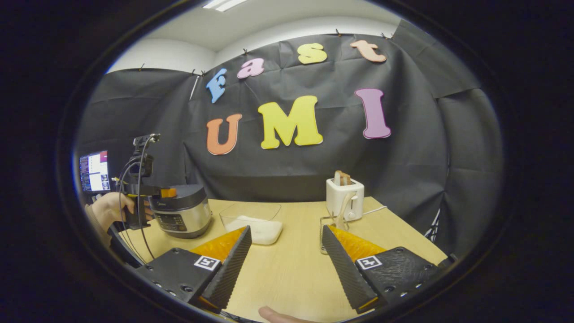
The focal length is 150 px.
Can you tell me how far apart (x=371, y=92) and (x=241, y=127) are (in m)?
0.798

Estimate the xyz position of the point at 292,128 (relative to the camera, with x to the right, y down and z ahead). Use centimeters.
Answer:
(4.7, -28.6, 75.8)

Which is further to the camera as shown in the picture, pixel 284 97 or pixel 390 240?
pixel 284 97

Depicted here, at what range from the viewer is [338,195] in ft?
1.640

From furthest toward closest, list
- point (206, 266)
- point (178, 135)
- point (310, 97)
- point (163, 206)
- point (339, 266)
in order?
point (178, 135)
point (310, 97)
point (163, 206)
point (339, 266)
point (206, 266)

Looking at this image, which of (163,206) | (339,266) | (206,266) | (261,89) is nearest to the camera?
(206,266)

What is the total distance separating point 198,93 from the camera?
0.960 m

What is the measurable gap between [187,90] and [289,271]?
1.590m

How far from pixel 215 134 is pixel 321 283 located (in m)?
1.076

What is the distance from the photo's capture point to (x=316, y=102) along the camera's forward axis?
2.269ft

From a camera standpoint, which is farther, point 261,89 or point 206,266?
point 261,89

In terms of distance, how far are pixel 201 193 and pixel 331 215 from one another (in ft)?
1.805

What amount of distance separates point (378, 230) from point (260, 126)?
2.745ft

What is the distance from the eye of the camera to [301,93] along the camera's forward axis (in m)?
0.719

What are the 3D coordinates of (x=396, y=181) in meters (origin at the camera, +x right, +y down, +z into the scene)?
(0.608, 0.037, 0.623)

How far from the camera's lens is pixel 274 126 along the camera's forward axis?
0.792 meters

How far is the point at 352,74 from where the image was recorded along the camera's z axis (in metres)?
0.579

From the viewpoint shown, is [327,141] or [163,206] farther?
[327,141]

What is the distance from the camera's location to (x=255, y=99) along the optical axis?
814 mm

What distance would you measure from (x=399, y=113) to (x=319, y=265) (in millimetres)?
834

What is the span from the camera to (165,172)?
861 mm

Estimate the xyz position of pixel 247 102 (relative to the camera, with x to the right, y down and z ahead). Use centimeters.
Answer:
(-23.5, -53.1, 83.9)

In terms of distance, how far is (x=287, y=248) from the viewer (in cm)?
40.6
